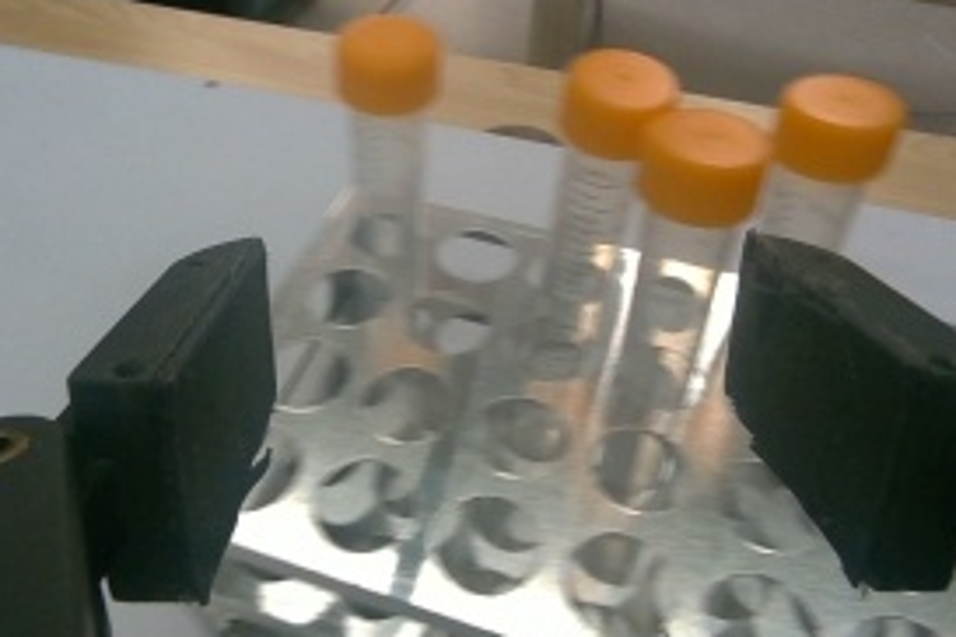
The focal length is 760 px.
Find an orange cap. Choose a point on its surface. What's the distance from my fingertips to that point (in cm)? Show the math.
Where the fingertips would meet: at (507, 341), depth: about 11.2 cm
Orange cap: at (621, 92), depth: about 13.6 cm
Forward = object depth - fingertip depth = 13.6 - 11.2 = 2.4 cm
Right of the fingertips: about 2.2 cm
Down from the fingertips: about -4.3 cm
Total distance = sqrt(forward^2 + right^2 + down^2) = sqrt(2.4^2 + 2.2^2 + (-4.3)^2) = 5.4 cm
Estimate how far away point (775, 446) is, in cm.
9.2
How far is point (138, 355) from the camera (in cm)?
7.3
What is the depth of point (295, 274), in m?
0.18
